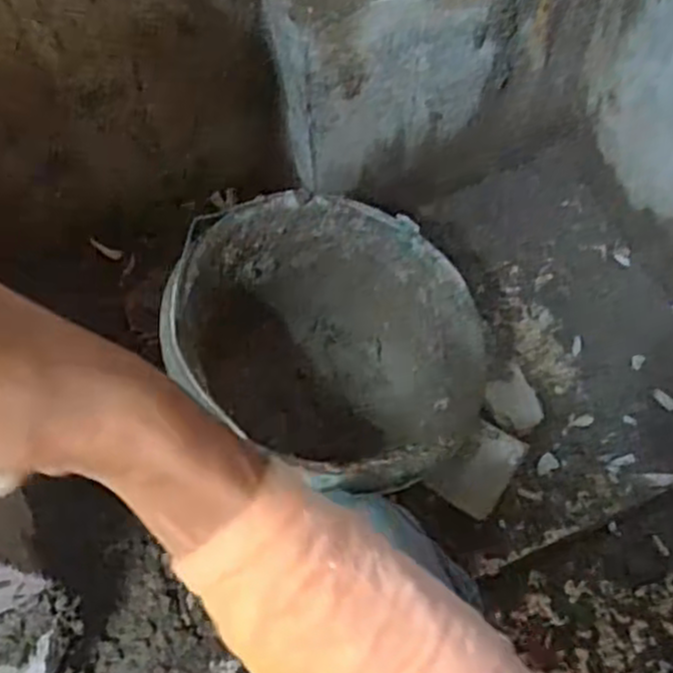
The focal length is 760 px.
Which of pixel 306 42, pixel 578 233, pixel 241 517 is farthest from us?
pixel 578 233

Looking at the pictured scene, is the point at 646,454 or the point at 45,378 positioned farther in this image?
the point at 646,454

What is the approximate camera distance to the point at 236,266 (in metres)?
0.678

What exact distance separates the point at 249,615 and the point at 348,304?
50.3 cm

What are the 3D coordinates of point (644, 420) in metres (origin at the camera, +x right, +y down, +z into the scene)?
(0.321, 0.087, 0.791)

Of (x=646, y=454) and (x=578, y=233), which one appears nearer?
(x=646, y=454)

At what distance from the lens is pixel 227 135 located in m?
0.825

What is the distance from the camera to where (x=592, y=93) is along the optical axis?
32.77 inches

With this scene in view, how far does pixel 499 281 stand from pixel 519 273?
0.089 feet

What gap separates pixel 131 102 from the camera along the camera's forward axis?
764mm

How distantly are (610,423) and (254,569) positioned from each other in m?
0.610

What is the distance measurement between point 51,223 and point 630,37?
2.118 ft

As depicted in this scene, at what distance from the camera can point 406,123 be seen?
79.3cm

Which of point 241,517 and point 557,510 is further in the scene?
point 557,510

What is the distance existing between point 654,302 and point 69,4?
65.7 cm

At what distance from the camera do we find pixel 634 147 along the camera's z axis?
2.655 ft

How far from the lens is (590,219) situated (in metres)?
0.897

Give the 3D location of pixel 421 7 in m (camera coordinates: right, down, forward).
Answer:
(0.075, -0.290, 0.666)

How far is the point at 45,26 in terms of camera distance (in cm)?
66.7

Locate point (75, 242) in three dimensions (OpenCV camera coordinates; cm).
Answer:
(-30.2, -10.8, 87.4)

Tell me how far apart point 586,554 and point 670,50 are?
49.6 cm

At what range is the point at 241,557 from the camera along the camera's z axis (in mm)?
279

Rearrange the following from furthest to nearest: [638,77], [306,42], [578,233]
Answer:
[578,233], [638,77], [306,42]
